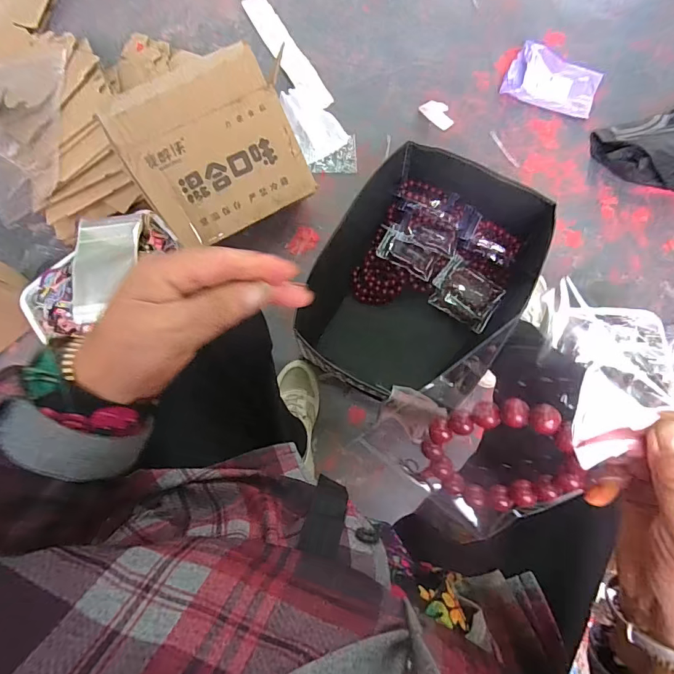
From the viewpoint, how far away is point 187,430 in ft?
1.290

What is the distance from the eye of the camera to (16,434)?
22.0 centimetres

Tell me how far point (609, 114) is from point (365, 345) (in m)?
0.779

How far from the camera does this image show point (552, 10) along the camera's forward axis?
1.078 metres

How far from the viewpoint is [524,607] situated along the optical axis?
33.6 centimetres

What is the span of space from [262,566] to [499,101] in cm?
110.2

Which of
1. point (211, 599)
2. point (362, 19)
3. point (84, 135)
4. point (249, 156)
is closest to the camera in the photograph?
point (211, 599)

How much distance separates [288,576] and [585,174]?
1031mm

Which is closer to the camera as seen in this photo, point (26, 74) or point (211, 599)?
point (211, 599)

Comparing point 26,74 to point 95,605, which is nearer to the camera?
point 95,605

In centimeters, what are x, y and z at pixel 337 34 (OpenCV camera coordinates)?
(0.1, -74.7, 103.7)

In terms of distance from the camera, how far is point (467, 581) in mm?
344

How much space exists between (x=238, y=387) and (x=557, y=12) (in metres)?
1.280

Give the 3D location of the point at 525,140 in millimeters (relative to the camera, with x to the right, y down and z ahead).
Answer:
(431, -448, 958)

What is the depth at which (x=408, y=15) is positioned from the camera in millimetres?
1073

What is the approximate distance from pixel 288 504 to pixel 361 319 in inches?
19.91

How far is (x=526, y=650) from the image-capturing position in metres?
0.325

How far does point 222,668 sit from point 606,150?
1126 mm

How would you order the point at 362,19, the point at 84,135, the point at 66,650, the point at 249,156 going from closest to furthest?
the point at 66,650 → the point at 249,156 → the point at 84,135 → the point at 362,19

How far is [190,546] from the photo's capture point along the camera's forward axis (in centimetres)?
23.9

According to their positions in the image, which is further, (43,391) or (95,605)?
(43,391)

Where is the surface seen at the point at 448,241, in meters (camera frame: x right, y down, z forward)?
(0.216, -0.186, 0.815)

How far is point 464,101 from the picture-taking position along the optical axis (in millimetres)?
986
